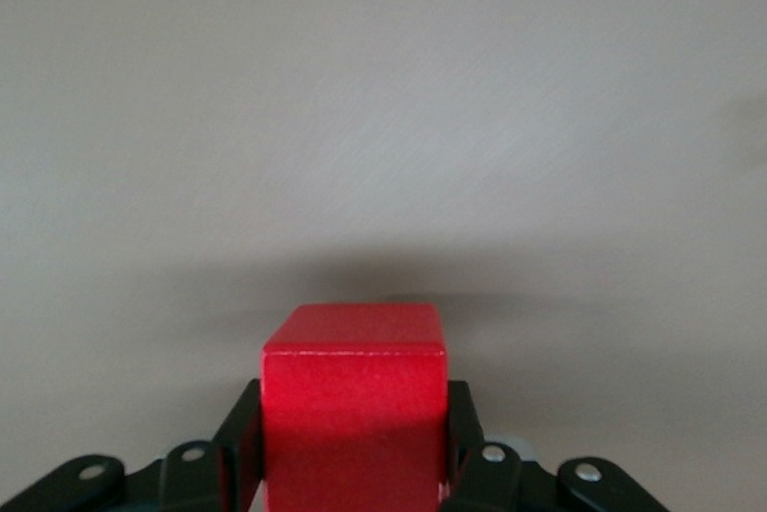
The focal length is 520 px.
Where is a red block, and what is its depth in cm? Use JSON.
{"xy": [354, 374], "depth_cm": 13.8}
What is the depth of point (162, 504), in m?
0.091
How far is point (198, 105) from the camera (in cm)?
20.7
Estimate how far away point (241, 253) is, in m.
0.207
